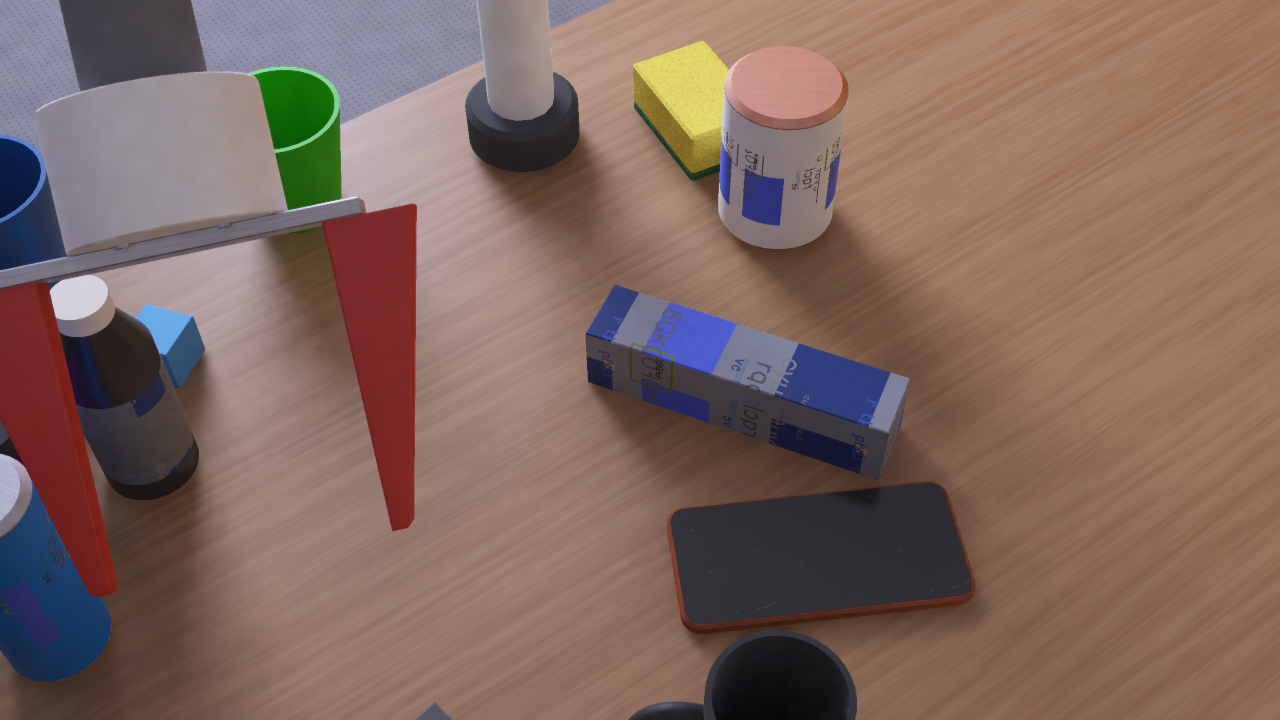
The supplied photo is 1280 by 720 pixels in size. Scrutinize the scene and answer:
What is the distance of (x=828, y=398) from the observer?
31.54 inches

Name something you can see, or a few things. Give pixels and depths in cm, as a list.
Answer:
- sponge [684, 105]: 96.3 cm
- bottle [123, 393]: 74.8 cm

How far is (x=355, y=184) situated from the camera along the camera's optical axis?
0.974 meters

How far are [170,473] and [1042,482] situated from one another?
485mm

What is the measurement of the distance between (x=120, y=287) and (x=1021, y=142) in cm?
59.9

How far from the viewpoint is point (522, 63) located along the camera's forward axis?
0.925 metres

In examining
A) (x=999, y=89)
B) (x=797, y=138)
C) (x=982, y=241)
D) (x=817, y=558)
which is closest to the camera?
(x=817, y=558)

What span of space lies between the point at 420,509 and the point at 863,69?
0.466m

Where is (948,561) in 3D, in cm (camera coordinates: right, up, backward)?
(16.4, -10.7, -77.9)

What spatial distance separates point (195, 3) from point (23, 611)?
1.951 m

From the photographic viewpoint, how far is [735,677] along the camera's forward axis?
0.663 metres

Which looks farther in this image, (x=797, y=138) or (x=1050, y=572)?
(x=797, y=138)

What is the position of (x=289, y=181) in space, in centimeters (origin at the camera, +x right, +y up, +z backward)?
(-21.6, 11.0, -90.1)

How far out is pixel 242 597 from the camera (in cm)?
77.7

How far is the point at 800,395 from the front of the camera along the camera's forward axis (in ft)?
2.633

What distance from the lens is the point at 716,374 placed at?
0.812 m

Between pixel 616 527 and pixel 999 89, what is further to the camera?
pixel 999 89

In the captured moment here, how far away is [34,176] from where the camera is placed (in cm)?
85.5
